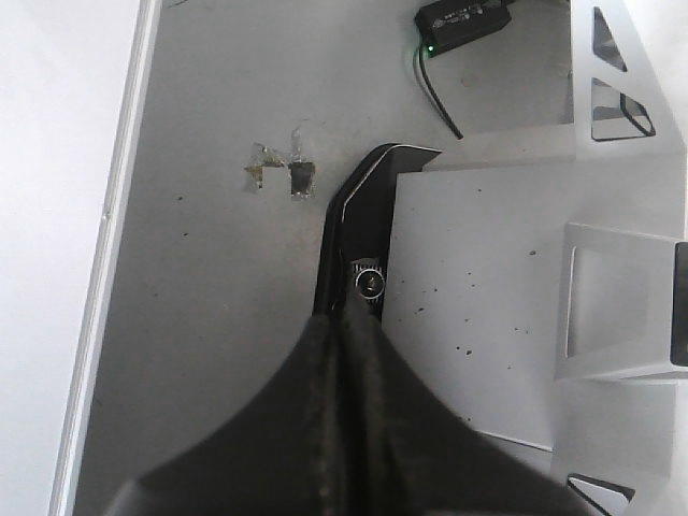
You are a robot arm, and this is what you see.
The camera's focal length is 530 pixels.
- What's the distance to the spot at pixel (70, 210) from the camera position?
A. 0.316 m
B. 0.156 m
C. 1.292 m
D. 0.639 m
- A.
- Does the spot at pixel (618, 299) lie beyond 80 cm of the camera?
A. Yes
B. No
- B.
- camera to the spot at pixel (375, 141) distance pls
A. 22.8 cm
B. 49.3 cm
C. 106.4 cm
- C.
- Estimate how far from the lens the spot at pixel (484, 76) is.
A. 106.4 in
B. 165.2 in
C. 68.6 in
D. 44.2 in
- D.
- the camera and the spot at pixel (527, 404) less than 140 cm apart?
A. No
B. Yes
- B.
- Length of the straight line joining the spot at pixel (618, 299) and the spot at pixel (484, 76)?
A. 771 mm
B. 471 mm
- A.
